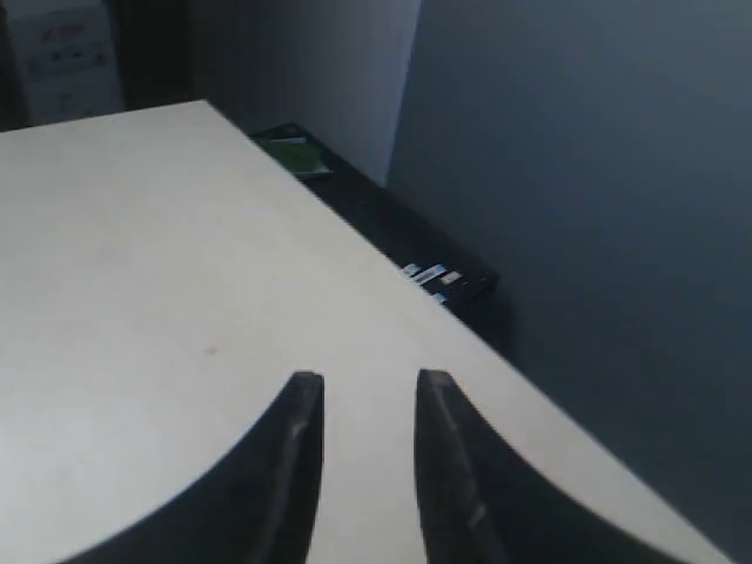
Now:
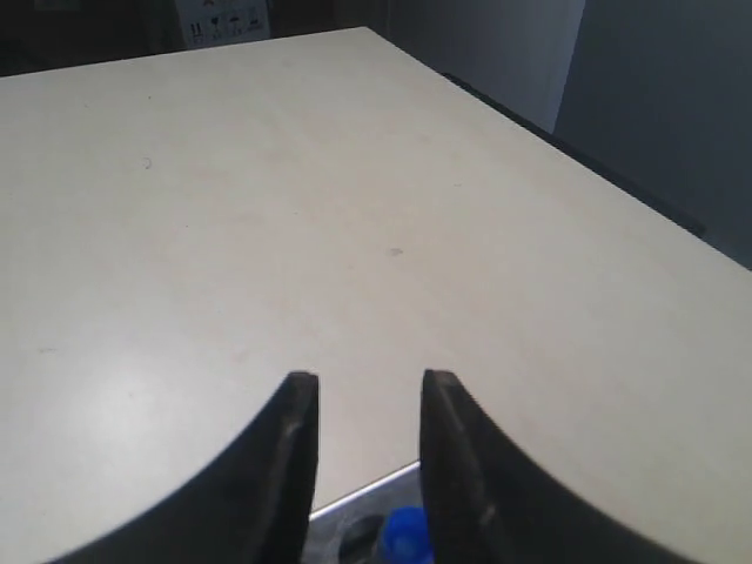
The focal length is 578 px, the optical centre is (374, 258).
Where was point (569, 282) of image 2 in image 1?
[358, 371]
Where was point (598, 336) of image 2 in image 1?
[375, 420]
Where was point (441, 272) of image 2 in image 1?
[254, 370]
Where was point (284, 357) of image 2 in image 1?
[108, 470]
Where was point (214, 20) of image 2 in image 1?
[51, 58]
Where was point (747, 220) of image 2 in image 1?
[530, 274]
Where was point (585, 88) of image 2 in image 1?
[408, 154]
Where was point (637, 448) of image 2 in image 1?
[391, 515]
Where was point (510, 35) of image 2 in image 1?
[345, 99]
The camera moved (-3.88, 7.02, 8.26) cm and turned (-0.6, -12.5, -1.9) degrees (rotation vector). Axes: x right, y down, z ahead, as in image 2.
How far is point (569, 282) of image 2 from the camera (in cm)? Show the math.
Same point in image 1: (358, 371)
Lens distortion: small
With the camera's turn undone = (358, 371) rotated by (0.6, 12.5, 1.9) degrees = (482, 368)
Shift in x = 482 − 569 = -87 px
Pixels from centre = 482 − 374 = 108 px
Depth = (focal length × move right − pixels from centre × move ahead) / shift = (578 × (-3.88) − 108 × 8.26) / (-87) = (-2242.64 − 892.08) / (-87) = -3134.72 / (-87) = 36.0 cm
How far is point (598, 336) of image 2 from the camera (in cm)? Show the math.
Same point in image 1: (375, 420)
Lens distortion: small
With the camera's turn undone = (375, 420) rotated by (0.6, 12.5, 1.9) degrees = (498, 419)
Shift in x = 498 − 598 = -100 px
Pixels from centre = 498 − 374 = 124 px
Depth = (focal length × move right − pixels from centre × move ahead) / shift = (578 × (-3.88) − 124 × 8.26) / (-100) = (-2242.64 − 1024.24) / (-100) = -3266.88 / (-100) = 32.7 cm
